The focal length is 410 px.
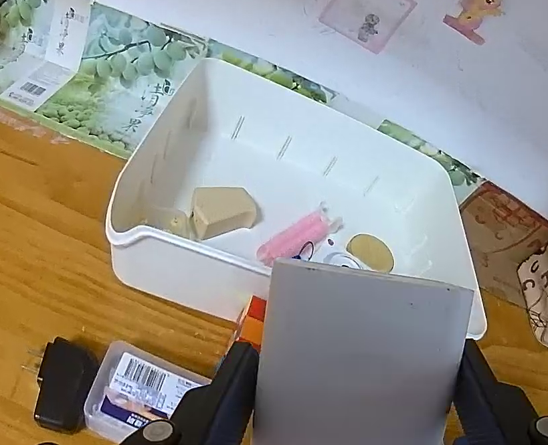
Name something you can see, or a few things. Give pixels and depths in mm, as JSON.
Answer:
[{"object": "grey box", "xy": [360, 365], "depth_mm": 95}, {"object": "bin", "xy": [193, 274], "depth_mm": 277}]

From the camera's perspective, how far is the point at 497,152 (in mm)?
441

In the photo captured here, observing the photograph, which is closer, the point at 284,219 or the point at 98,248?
the point at 98,248

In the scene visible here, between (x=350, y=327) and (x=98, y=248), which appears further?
(x=98, y=248)

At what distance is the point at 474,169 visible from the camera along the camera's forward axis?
1.520 ft

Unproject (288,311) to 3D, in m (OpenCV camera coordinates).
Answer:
(0.003, 0.021, 0.097)

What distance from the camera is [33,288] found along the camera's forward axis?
10.82 inches

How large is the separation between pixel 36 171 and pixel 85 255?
108mm

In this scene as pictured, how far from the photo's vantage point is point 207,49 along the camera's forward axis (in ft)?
1.36

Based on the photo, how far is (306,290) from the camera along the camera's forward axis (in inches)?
3.81

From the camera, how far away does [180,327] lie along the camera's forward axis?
30.7cm

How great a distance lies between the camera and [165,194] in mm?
386

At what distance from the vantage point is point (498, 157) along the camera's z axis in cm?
44.5

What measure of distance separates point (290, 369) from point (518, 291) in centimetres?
55.2

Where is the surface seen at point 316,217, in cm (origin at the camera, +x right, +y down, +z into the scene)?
(4.2, -0.5, 40.7)

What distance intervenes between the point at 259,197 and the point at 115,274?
0.18m

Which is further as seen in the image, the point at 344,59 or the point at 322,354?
the point at 344,59

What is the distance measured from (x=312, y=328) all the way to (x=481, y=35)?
0.39 m
